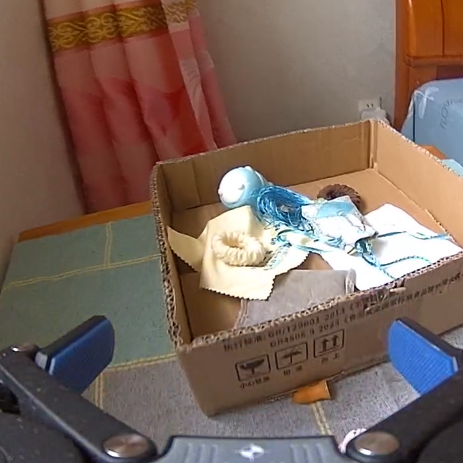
line length the cardboard box at (340, 337) to the cream scrunchie at (235, 247) (metres)	0.143
the cream scrunchie width, estimated (metres)	0.044
depth at the cardboard box (metres)	0.247
measured depth of the cream scrunchie (metres)	0.364
